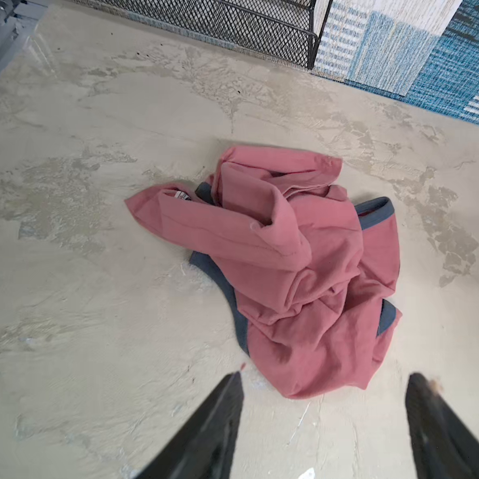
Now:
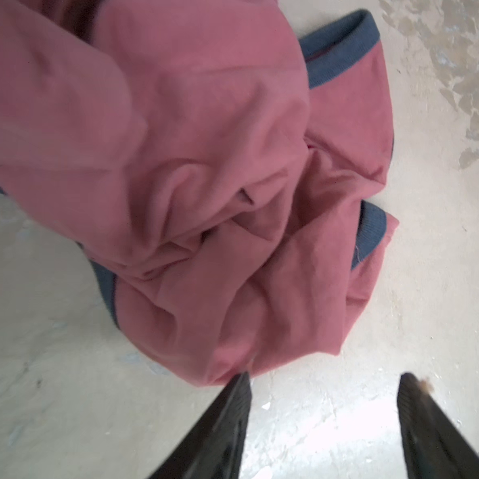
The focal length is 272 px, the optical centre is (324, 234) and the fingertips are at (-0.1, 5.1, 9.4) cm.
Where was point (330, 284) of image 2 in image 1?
[364, 343]
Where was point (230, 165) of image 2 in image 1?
[332, 274]
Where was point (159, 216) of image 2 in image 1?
[292, 293]
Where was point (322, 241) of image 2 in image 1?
[361, 318]
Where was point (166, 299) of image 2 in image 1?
[281, 337]
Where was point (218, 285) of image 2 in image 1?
[311, 333]
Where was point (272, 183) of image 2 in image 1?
[342, 284]
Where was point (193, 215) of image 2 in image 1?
[310, 294]
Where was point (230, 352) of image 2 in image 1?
[302, 379]
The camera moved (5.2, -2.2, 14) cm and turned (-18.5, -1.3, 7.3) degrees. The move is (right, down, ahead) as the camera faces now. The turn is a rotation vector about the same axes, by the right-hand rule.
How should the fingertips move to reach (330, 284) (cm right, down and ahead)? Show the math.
Same point in image 1: (364, 343)
Lens distortion: small
Corrected for the turn = (364, 343) rotated by (18.5, 1.3, -7.3) degrees = (375, 244)
Shift in x = 375 - 330 = 45 px
Pixels from centre = 375 - 324 = 51 px
Depth = (focal length × move right - pixels from centre × move ahead) / shift = (272 × 5.2 - 51 × 14) / 45 = (1414.4 - 714) / 45 = 700.4 / 45 = 15.6 cm
Right of the camera ≈ 0.3 cm
Down from the camera ≈ 2.7 cm
From the fingertips = (right, down, depth) - fingertips = (0.3, 2.7, 15.6) - (-0.1, 5.1, 9.4) = (0.4, -2.4, 6.2) cm
Would the fingertips close on that exact spot? no
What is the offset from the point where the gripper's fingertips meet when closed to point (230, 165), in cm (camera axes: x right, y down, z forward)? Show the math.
Same point in image 1: (332, 274)
Lens distortion: small
Corrected for the turn = (332, 274) rotated by (18.5, 1.3, -7.3) degrees = (338, 184)
Shift in x = 338 - 230 = 108 px
Pixels from centre = 338 - 324 = 14 px
Depth = (focal length × move right - pixels from centre × move ahead) / shift = (272 × 5.2 - 14 × 14) / 108 = (1414.4 - 196) / 108 = 1218.4 / 108 = 11.3 cm
Right of the camera ≈ -3.9 cm
Down from the camera ≈ -2.6 cm
From the fingertips = (right, down, depth) - fingertips = (-3.9, -2.6, 11.3) - (-0.1, 5.1, 9.4) = (-3.8, -7.7, 1.9) cm
Would the fingertips close on that exact spot? no
